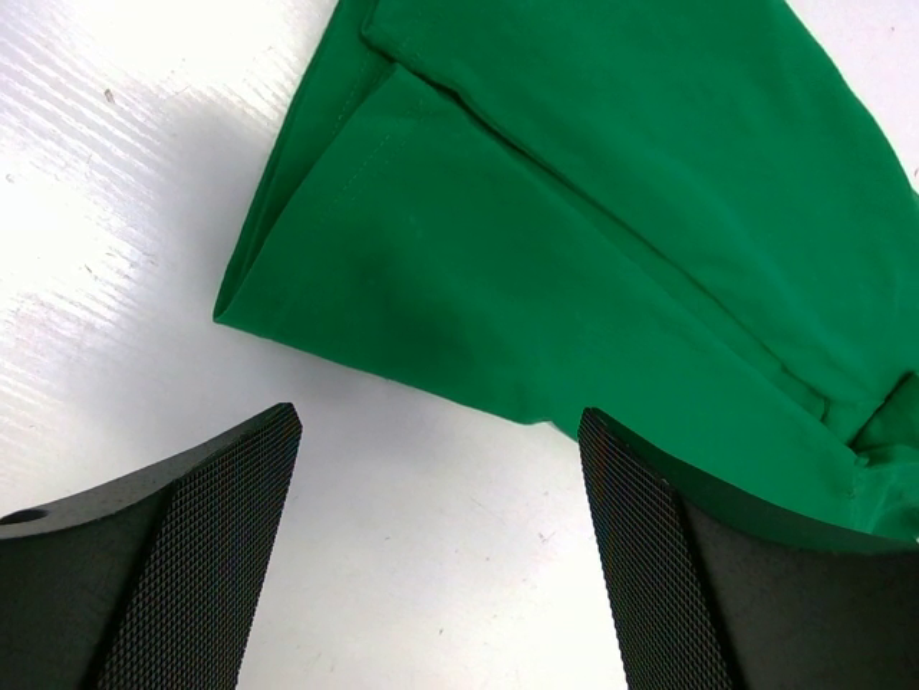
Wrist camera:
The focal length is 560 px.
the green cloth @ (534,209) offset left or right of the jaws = Right: 38 millimeters
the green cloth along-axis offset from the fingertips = 121 millimeters
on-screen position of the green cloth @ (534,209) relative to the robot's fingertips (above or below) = Above
